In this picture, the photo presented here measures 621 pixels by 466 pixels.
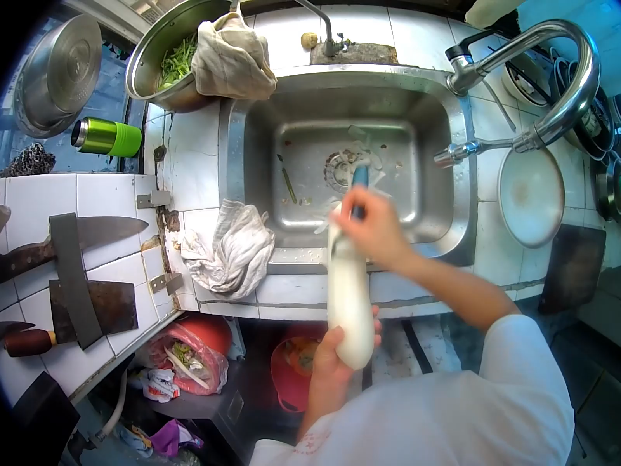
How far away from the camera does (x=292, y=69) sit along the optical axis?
39.7 centimetres

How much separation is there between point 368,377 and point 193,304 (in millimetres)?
430

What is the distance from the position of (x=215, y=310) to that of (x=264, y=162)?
0.38 meters

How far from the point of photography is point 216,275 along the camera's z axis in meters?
0.40

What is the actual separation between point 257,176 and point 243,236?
0.21 meters

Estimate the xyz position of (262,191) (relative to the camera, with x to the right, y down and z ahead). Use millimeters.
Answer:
(-127, -108, 618)

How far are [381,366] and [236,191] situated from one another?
502 millimetres

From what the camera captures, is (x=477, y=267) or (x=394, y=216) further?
(x=477, y=267)

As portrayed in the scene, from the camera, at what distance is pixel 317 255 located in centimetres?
45.0

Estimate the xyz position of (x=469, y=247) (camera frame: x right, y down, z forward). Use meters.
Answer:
(0.315, 0.027, 0.402)

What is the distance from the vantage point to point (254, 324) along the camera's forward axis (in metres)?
0.88

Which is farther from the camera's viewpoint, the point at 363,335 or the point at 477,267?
the point at 477,267

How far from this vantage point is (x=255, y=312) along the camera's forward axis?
1.572ft

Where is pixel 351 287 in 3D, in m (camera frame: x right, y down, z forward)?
(0.059, 0.079, 0.336)

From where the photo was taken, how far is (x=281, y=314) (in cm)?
47.3

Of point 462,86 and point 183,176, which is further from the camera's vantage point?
point 183,176

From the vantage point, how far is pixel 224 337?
636 millimetres

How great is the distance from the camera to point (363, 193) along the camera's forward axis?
11.88 inches

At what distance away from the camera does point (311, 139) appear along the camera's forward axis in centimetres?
61.3

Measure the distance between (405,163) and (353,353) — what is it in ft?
1.66

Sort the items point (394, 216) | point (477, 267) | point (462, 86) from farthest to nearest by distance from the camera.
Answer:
1. point (477, 267)
2. point (462, 86)
3. point (394, 216)

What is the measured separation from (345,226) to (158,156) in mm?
450

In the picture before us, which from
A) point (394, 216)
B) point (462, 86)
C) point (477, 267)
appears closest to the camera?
point (394, 216)
